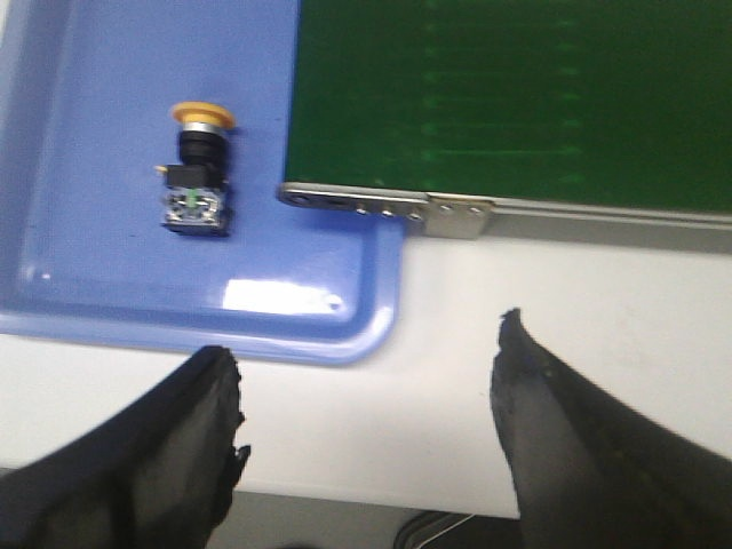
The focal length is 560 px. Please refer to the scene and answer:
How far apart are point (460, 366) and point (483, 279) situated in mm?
56

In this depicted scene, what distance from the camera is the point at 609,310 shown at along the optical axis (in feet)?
1.134

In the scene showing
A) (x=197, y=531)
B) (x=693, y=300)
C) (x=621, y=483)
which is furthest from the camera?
(x=693, y=300)

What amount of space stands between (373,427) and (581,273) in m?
0.159

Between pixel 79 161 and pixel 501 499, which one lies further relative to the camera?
pixel 79 161

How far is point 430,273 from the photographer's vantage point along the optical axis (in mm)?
354

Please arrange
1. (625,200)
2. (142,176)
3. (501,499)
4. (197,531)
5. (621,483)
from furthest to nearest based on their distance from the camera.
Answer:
(142,176) > (501,499) > (625,200) > (197,531) > (621,483)

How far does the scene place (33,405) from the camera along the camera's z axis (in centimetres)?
33.8

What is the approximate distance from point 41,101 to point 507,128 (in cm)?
30.2

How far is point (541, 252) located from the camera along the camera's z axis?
35.6 centimetres

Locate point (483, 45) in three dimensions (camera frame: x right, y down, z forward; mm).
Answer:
(64, -112, 311)

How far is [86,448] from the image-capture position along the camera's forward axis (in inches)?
3.02

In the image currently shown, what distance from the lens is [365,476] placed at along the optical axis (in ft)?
1.074

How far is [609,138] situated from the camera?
29.4 cm

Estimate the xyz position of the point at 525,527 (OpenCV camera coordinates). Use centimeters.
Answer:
(2.9, 5.2, 10.5)

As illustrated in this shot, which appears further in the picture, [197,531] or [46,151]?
[46,151]

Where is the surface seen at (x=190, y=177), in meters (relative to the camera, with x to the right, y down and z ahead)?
(-0.106, -0.043, 0.336)

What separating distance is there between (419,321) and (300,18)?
191 millimetres

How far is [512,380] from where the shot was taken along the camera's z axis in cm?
11.2

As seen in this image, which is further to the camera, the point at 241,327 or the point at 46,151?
the point at 46,151

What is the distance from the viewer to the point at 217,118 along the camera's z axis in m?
0.350

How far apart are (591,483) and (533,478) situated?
2.3 centimetres
